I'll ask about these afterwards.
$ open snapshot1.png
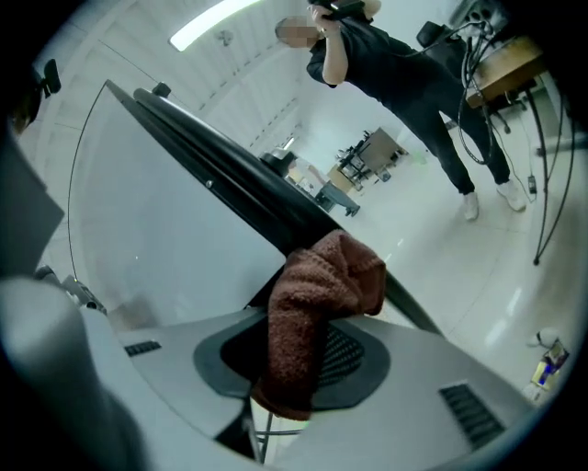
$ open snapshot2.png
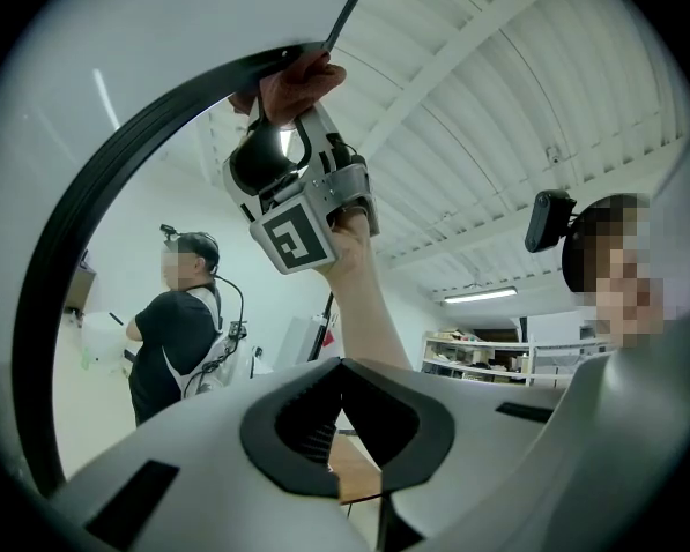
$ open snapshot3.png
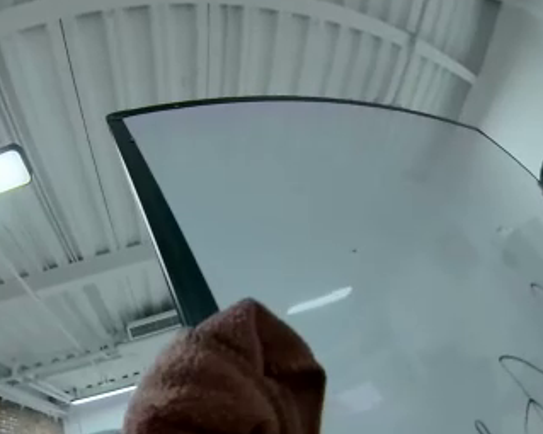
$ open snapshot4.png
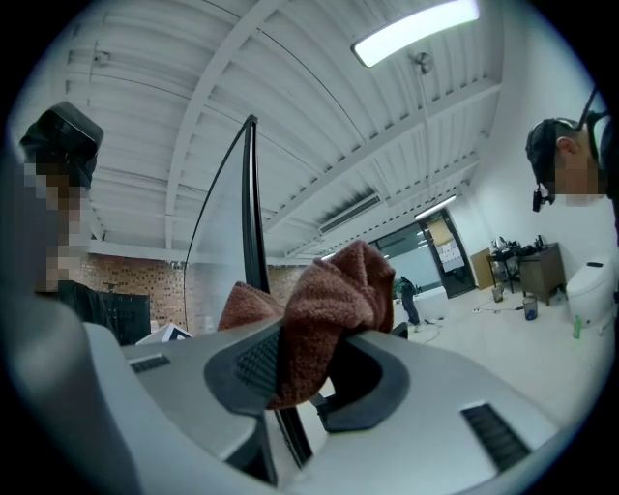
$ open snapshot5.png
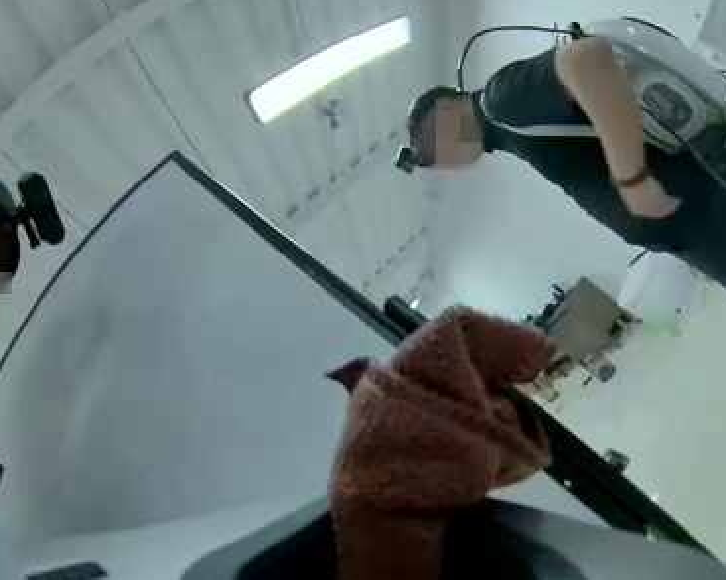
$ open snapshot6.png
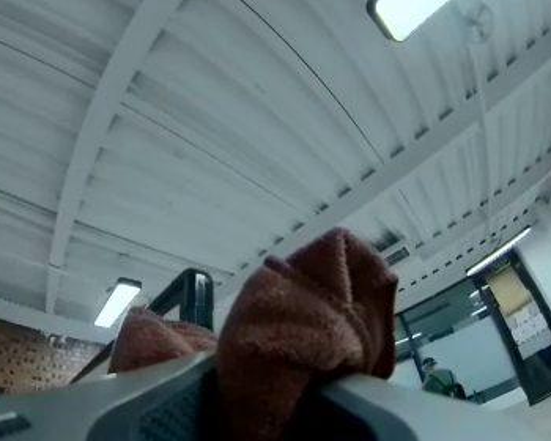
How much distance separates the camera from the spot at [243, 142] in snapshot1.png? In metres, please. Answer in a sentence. The spot at [243, 142] in snapshot1.png sits about 2.68 m away.
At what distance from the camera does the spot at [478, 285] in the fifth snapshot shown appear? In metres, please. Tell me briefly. 4.18 m, roughly.
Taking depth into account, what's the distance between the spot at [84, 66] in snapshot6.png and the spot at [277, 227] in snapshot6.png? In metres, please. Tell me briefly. About 1.70 m.
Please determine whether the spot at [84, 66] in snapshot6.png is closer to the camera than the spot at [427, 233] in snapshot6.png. Yes
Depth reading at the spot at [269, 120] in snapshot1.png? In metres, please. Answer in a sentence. It's roughly 2.80 m from the lens.
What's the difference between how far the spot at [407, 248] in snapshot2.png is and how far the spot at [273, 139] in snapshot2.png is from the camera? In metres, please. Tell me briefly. Roughly 2.38 m farther from the camera.
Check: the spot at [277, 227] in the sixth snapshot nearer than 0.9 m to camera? No
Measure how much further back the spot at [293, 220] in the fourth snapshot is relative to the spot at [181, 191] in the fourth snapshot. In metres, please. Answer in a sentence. That's about 1.49 m.
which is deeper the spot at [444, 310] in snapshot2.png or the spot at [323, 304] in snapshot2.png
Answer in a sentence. The spot at [444, 310] in snapshot2.png is further away.
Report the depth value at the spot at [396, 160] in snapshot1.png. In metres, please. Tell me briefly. Estimated at 2.14 m.
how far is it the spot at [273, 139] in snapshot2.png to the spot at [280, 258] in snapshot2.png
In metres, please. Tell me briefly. 0.12 m or so.
